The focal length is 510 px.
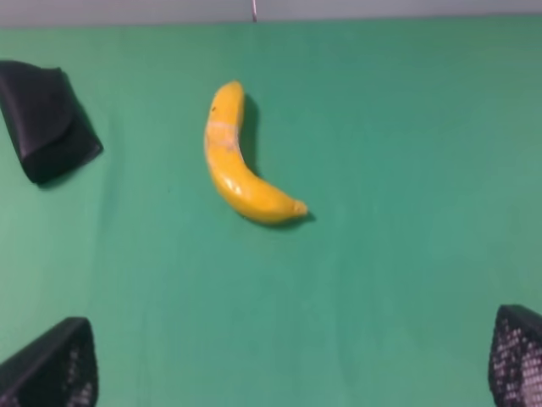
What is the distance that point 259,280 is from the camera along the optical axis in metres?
0.418

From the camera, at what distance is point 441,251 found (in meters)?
0.432

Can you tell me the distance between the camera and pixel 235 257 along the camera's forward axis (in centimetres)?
43.2

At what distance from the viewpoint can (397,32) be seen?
2.052 feet

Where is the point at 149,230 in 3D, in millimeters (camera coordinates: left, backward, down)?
(108, -452, 23)

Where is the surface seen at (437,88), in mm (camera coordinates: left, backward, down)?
(-177, -558, -124)

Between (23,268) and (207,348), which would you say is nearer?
(207,348)

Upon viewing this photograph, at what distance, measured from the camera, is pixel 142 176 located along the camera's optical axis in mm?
490

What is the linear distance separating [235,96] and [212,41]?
0.147 m

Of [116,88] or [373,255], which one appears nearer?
[373,255]

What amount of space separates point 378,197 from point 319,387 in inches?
7.14

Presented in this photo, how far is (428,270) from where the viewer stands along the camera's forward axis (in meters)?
0.421

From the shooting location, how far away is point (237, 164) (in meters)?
0.449

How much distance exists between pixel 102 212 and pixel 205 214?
93mm

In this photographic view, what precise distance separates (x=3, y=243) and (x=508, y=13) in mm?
621

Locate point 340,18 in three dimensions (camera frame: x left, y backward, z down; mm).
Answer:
(-83, -645, -231)

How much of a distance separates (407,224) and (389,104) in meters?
0.154

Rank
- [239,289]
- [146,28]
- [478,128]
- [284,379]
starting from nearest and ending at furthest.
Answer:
1. [284,379]
2. [239,289]
3. [478,128]
4. [146,28]

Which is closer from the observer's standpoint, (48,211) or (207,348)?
(207,348)

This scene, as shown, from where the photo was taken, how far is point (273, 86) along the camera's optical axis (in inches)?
22.31

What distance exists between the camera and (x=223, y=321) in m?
0.398

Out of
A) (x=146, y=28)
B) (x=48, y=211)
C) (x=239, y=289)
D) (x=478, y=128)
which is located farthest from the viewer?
(x=146, y=28)

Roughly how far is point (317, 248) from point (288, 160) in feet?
0.341
